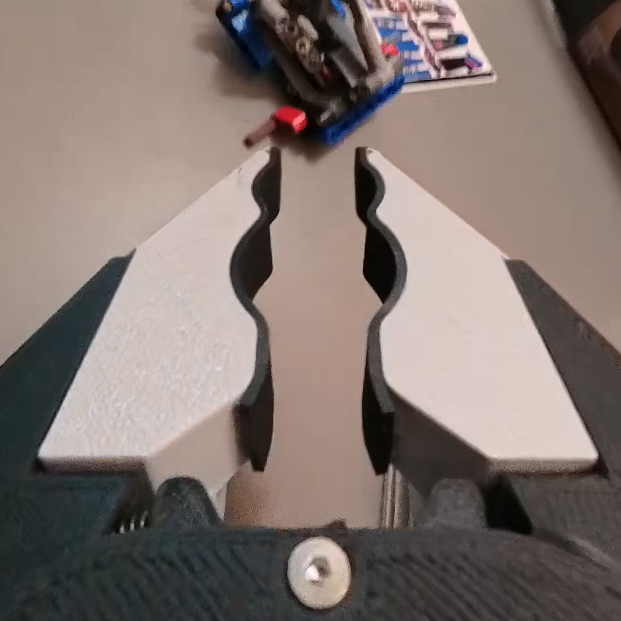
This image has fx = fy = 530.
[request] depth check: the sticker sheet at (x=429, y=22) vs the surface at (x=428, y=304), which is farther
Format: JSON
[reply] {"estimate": "sticker sheet at (x=429, y=22)"}
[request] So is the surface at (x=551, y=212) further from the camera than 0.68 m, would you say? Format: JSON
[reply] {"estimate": false}
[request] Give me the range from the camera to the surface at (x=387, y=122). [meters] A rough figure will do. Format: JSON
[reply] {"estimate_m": 0.25}
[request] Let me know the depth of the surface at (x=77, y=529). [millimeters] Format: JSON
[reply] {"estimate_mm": 63}
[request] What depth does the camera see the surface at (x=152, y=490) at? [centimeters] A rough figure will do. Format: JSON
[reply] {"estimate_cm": 7}
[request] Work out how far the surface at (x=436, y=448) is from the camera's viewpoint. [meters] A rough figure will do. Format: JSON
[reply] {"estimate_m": 0.07}
